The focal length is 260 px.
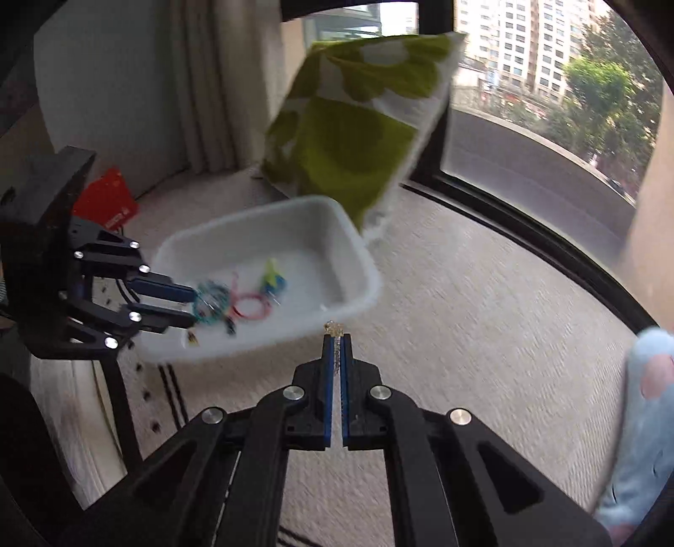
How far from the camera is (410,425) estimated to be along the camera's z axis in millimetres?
62

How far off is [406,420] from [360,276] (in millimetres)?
220

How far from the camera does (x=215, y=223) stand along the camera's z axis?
0.35 metres

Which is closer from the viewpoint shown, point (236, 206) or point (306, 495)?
point (306, 495)

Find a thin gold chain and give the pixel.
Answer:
[337, 351]

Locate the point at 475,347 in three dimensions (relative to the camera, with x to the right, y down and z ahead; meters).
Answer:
(0.172, 0.083, 0.274)

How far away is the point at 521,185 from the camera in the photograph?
0.38 m

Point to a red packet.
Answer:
(107, 202)

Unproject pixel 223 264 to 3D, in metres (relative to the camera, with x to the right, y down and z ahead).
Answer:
(-0.172, -0.024, 0.377)

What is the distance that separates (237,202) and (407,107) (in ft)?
1.26

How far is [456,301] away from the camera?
0.32 m

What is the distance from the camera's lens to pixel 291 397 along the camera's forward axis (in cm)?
7.6

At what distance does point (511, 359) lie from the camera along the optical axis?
0.26 meters

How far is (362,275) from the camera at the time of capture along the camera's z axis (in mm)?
277

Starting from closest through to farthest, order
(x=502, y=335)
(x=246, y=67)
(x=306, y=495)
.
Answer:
(x=306, y=495), (x=502, y=335), (x=246, y=67)

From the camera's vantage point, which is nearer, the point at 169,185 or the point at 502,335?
the point at 502,335

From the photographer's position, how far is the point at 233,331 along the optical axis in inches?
11.97

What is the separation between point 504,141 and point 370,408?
1.674ft

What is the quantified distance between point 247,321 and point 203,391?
10.7cm
